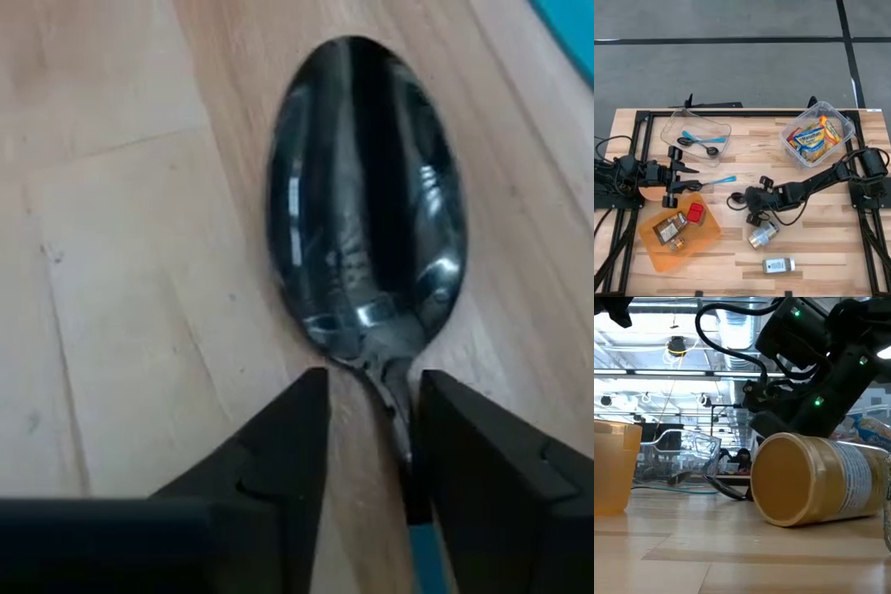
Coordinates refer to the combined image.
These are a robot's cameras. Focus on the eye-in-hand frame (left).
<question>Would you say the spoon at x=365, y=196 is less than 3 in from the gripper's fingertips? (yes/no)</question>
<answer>yes</answer>
